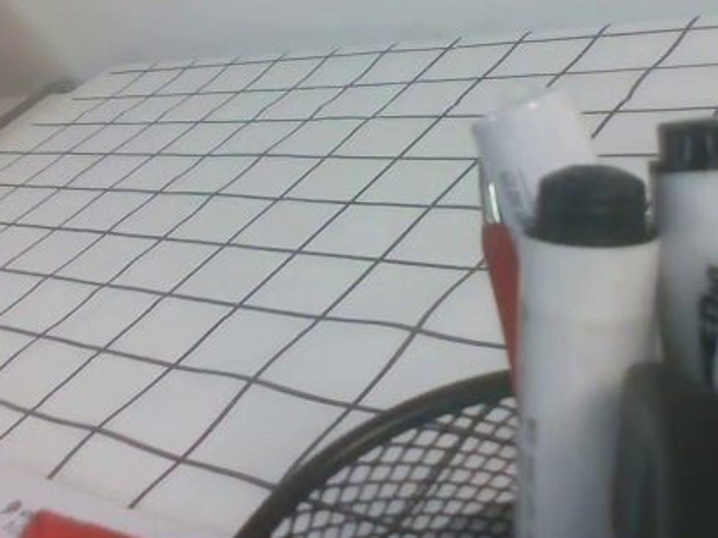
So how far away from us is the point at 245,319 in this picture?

Roughly 43.4 centimeters from the viewpoint.

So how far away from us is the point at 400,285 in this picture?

Roughly 41.4 centimeters from the viewpoint.

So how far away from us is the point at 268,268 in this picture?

Roughly 46.7 centimeters from the viewpoint.

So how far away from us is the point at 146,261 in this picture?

Roughly 52.0 centimeters from the viewpoint.

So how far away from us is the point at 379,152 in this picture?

Roughly 53.7 centimeters from the viewpoint.

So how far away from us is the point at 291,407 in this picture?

Roughly 36.8 centimeters from the viewpoint.

